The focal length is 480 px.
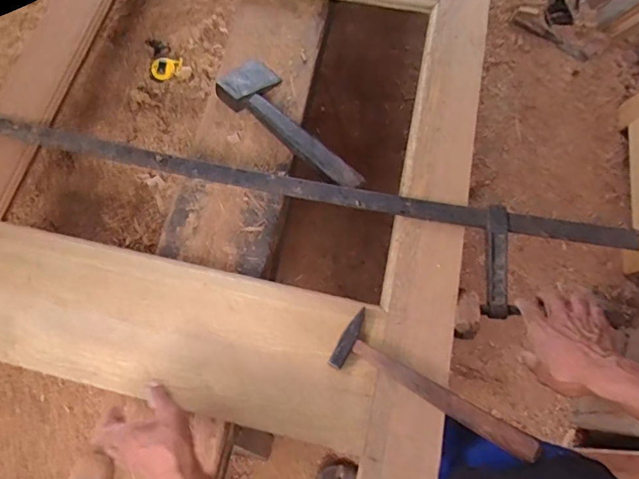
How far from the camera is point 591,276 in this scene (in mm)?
1493

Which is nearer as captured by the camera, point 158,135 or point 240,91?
point 240,91

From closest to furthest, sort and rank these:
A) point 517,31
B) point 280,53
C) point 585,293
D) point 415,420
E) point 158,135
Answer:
point 415,420, point 280,53, point 158,135, point 585,293, point 517,31

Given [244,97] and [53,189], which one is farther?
[53,189]

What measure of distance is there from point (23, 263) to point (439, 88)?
0.73 metres

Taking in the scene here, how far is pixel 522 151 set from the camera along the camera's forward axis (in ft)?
5.23

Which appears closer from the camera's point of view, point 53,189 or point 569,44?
point 53,189

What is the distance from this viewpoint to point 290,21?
92.0cm

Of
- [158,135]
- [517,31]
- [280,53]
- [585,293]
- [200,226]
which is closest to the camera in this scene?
[200,226]

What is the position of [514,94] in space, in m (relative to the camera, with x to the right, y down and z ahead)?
(0.649, -0.485, 1.644)

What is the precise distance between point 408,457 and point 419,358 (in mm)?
126

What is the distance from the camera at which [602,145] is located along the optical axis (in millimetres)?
1633

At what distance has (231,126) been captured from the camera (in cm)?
82.9

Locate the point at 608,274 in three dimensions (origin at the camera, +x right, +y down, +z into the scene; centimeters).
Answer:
(85.2, 10.5, 147.6)

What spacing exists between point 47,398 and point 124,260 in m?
0.39

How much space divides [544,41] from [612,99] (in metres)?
0.30

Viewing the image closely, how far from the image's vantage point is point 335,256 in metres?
1.42

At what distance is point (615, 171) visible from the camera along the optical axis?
161.0 cm

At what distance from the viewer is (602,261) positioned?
1462 millimetres

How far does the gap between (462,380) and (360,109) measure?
2.987 feet

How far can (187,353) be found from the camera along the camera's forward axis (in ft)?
2.12

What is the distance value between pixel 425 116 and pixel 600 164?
3.585ft

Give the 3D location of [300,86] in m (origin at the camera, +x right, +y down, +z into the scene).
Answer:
(-0.035, -0.279, 0.865)
